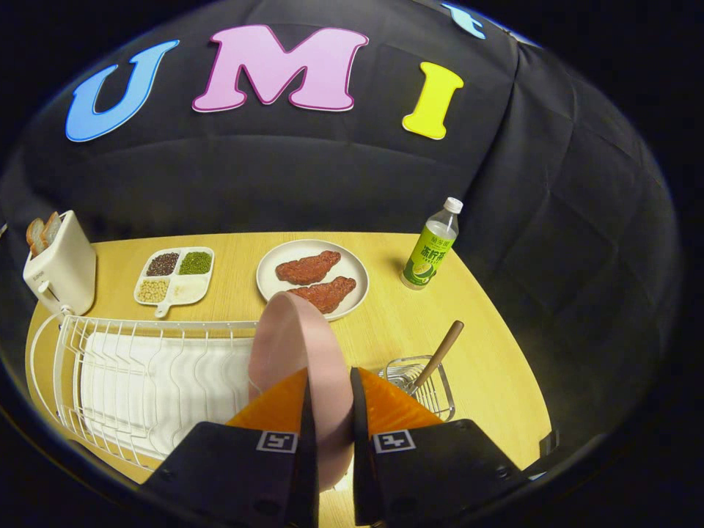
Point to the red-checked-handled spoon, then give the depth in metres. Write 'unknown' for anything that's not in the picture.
unknown
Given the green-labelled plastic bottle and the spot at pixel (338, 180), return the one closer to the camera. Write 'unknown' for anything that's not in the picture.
The green-labelled plastic bottle.
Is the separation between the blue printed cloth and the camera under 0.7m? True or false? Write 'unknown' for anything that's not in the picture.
unknown
